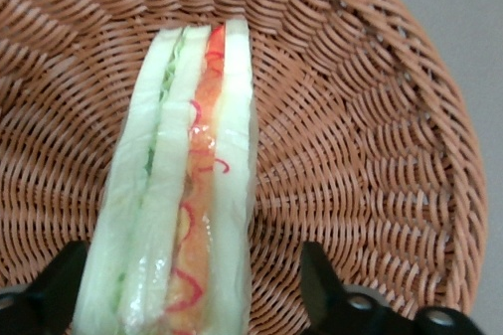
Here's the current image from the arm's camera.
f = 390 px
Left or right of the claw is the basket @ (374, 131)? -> right
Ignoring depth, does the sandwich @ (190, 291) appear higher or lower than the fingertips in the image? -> In the image, the sandwich @ (190, 291) appears lower than the fingertips.
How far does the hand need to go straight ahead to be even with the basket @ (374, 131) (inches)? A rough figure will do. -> 2 inches or so.
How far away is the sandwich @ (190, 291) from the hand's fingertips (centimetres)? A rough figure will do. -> Something like 6 centimetres.
